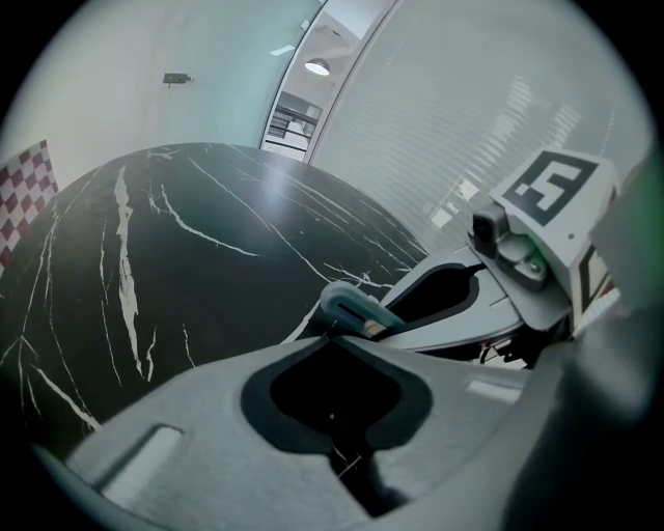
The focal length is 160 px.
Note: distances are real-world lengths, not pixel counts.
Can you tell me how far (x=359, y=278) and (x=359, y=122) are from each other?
2.191ft

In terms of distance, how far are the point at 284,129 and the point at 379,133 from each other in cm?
173.1

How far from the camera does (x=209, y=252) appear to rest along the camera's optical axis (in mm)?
125

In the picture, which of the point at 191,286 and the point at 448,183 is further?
the point at 448,183

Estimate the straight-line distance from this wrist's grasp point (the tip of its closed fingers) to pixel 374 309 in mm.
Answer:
30

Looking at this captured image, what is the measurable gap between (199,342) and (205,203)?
17.5 cm

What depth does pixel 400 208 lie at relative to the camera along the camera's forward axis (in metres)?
0.49

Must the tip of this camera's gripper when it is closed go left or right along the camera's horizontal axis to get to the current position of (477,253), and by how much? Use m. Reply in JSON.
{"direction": "right", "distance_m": 0.109}

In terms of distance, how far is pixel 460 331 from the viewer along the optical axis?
0.238 ft

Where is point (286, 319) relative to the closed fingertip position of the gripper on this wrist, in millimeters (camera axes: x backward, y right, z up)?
(-8, -43, 8)

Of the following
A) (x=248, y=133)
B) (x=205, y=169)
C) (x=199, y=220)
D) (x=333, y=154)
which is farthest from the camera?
(x=248, y=133)

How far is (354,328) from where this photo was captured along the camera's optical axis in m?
0.11

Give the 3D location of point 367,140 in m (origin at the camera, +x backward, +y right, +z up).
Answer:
(-0.506, 0.140, 0.471)

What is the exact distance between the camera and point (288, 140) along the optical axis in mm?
1678

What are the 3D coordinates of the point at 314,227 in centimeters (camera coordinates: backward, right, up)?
(-22.9, -2.5, 5.2)

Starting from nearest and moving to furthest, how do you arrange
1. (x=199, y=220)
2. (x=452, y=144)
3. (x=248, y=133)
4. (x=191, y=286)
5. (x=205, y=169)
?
(x=191, y=286)
(x=199, y=220)
(x=205, y=169)
(x=452, y=144)
(x=248, y=133)

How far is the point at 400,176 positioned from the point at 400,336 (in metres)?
0.54

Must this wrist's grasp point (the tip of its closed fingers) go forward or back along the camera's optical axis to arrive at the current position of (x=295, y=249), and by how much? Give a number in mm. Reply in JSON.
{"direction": "forward", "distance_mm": 68}

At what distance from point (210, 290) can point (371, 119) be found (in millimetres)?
720

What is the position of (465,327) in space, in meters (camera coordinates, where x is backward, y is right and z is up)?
(-0.072, 0.079, -0.038)

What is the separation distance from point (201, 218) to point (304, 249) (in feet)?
0.42

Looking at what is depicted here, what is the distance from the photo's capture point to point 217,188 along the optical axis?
19.7 centimetres

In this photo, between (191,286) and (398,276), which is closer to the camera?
(191,286)

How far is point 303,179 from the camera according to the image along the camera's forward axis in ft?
1.21

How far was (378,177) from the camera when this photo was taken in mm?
524

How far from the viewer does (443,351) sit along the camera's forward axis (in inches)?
2.89

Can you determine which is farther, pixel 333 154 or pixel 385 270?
pixel 333 154
